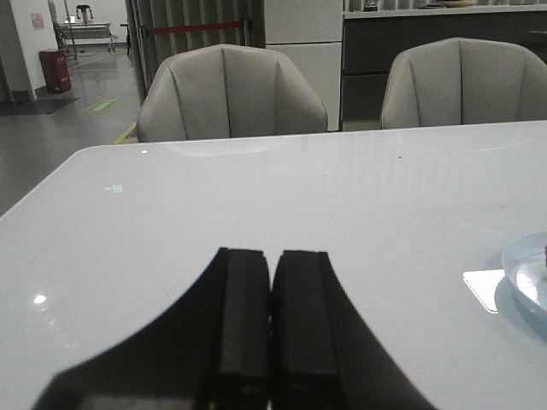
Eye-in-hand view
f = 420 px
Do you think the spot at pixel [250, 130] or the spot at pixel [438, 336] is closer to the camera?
The spot at pixel [438, 336]
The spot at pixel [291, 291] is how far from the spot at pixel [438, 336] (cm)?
30.4cm
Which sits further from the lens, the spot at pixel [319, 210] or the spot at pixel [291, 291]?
The spot at pixel [319, 210]
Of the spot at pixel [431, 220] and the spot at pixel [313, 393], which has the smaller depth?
The spot at pixel [313, 393]
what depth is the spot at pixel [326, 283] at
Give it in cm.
10.0cm
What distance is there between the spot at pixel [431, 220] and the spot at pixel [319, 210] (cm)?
14.4cm
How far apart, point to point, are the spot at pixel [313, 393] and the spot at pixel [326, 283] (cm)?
3.2cm
